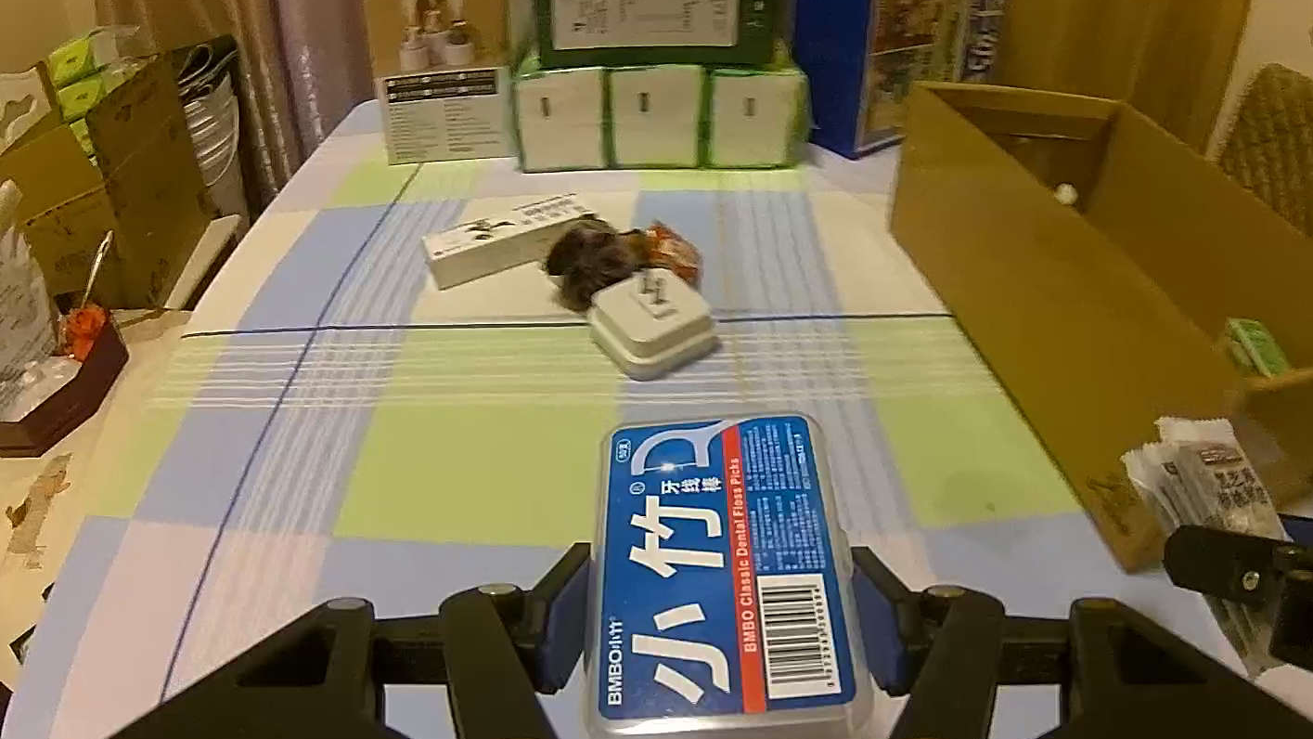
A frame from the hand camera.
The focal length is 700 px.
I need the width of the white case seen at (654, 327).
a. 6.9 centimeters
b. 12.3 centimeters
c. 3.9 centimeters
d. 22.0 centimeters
a. 6.9 centimeters
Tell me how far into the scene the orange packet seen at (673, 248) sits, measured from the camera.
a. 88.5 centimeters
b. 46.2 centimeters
b. 46.2 centimeters
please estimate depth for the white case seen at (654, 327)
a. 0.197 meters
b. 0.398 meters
b. 0.398 meters
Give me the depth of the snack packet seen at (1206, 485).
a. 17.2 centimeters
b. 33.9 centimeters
a. 17.2 centimeters
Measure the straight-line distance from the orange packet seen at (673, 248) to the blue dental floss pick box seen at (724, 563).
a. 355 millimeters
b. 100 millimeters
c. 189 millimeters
a. 355 millimeters
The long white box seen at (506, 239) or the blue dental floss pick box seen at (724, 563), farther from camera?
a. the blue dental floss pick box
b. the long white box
b. the long white box
